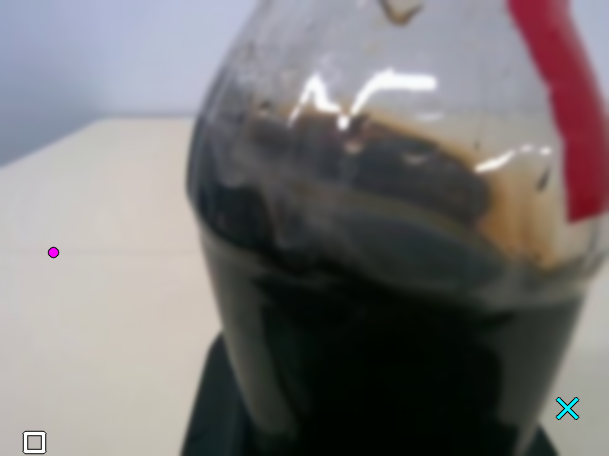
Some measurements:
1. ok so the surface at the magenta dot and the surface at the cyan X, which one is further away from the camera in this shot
The surface at the magenta dot.
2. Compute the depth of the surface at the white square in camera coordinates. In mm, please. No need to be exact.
137 mm.
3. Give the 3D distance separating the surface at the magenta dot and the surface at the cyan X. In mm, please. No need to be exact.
315 mm.
